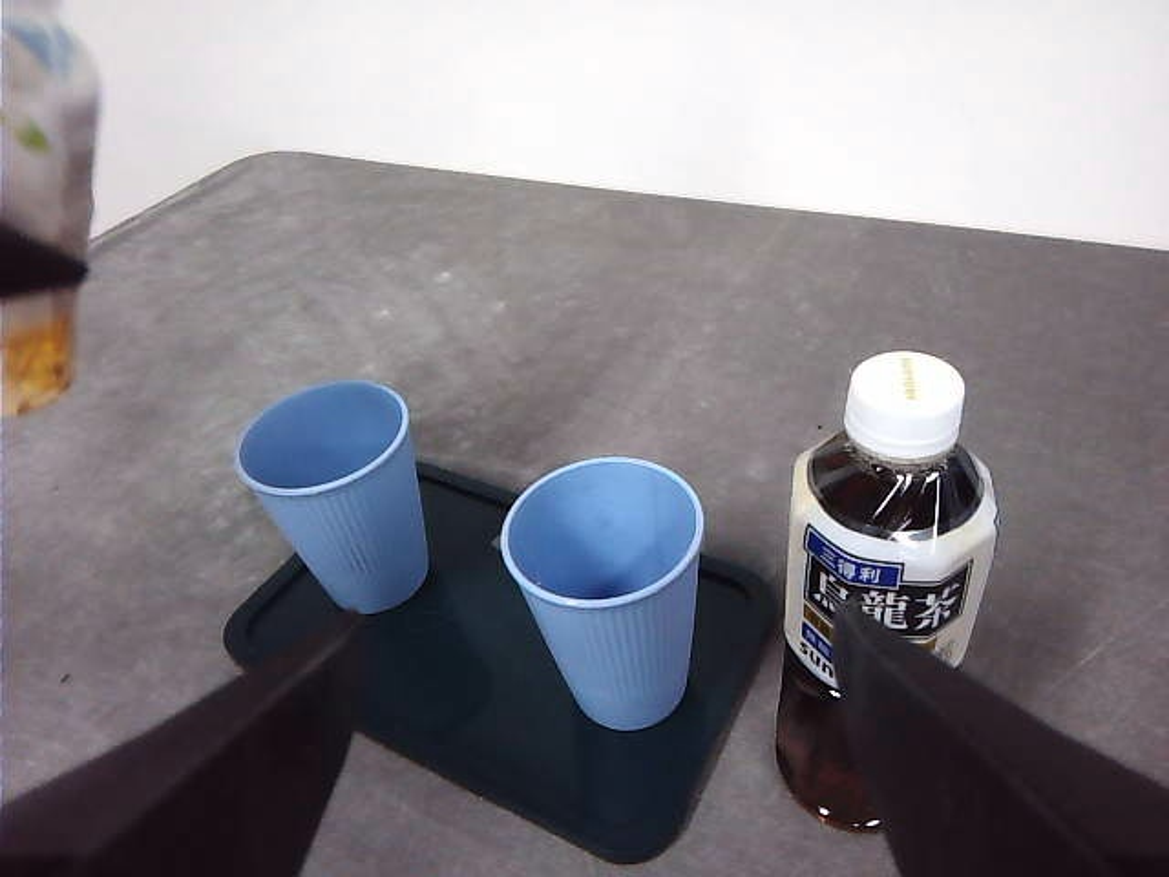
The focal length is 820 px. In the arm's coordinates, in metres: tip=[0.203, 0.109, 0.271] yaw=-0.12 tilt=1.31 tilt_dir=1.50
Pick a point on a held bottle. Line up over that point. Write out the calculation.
Held bottle: at (37, 201)
Spot straight below the gripper: below the image
Gap right in the image ≈ -0.142 m
Gap up in the image ≈ 0.126 m
Image right, in the arm's axes = (cos(yaw), sin(yaw)) = (cos(-0.12), sin(-0.12)) = (0.993, -0.120)
Image up, in the arm's axes = (-sin(yaw), cos(yaw)) = (0.120, 0.993)
Move = gap right · image right + gap up · image up = -0.142 · (0.993, -0.120) + 0.126 · (0.120, 0.993) = (-0.126, 0.142) m
Target = tip + move = (0.203, 0.109) + (-0.126, 0.142) = (0.077, 0.251) m
Length of the move = √((-0.126)² + 0.142²) = 0.190 m
Lined up before the move (within 0.02 m)? 0.190 ≥ 0.02, so no
